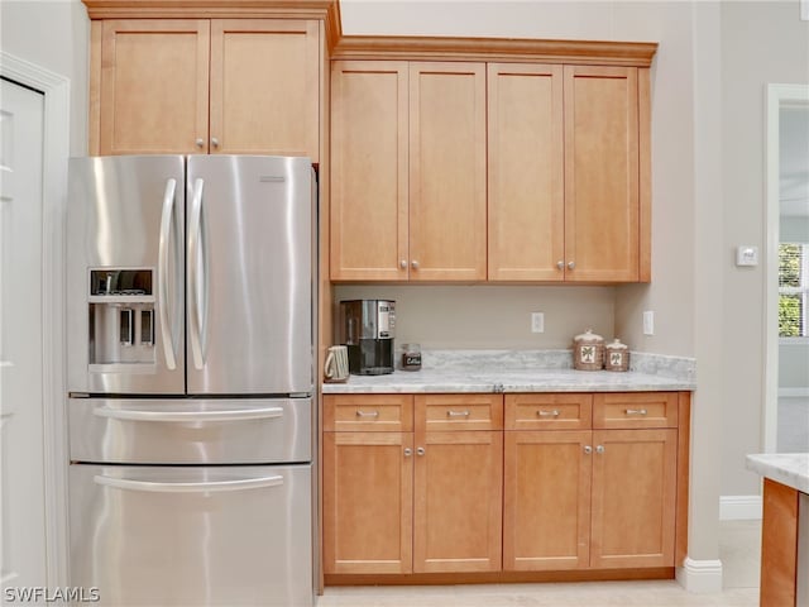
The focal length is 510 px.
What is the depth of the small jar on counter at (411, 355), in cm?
274.0
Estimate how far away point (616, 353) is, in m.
2.72
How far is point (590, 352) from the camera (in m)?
2.79
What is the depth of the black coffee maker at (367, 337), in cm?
252.0
